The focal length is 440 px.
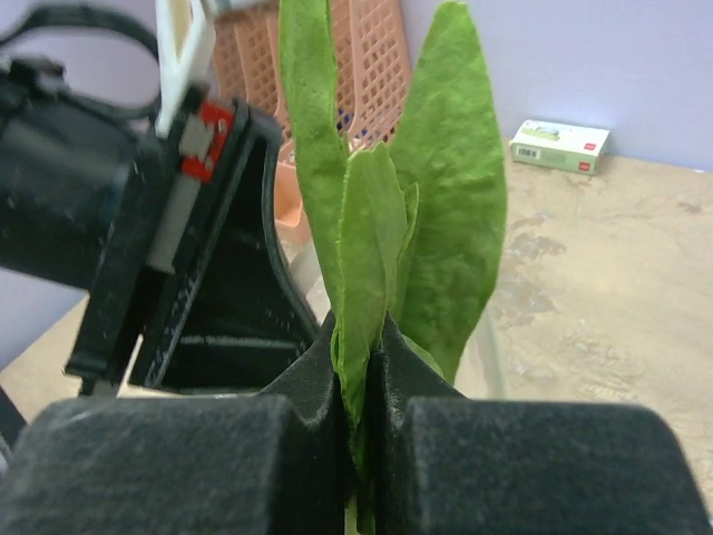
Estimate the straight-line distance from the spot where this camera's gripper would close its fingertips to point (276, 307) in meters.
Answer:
0.03

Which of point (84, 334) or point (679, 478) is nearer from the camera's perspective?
point (679, 478)

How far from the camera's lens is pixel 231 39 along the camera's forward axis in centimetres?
77.1

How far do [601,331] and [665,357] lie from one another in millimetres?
58

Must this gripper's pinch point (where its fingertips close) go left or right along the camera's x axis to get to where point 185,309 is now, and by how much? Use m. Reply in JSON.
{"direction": "left", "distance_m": 0.055}

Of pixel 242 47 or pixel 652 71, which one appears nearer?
pixel 652 71

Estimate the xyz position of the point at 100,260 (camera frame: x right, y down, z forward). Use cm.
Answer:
(-7.1, -0.4, 11.7)

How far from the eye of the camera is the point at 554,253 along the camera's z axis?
509mm

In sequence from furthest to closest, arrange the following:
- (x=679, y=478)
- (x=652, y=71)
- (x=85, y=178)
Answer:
(x=652, y=71) → (x=85, y=178) → (x=679, y=478)

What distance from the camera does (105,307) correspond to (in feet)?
0.40

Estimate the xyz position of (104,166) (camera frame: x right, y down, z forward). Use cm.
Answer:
(-7.2, -3.0, 12.0)

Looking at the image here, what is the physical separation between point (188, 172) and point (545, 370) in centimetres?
40.0

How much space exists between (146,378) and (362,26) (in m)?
0.58

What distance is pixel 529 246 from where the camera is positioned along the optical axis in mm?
525

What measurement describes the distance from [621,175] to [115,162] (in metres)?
0.60

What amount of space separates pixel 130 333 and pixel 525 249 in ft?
1.56

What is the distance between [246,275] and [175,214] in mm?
36

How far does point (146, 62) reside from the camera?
0.69 metres

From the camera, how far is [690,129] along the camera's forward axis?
51.5 cm

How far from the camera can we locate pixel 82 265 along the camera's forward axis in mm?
124

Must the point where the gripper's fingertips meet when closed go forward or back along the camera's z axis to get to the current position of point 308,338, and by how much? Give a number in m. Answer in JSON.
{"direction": "forward", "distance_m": 0.024}

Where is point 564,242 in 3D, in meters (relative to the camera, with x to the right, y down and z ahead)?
(0.237, -0.037, 0.515)

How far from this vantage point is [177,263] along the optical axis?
125 millimetres

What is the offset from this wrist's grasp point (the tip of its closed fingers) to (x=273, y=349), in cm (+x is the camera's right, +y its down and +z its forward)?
(-3.4, 1.4, 2.0)

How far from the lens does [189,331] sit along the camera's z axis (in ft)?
0.49

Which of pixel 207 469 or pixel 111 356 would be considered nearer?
pixel 207 469

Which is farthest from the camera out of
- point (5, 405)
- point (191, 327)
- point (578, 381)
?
point (5, 405)
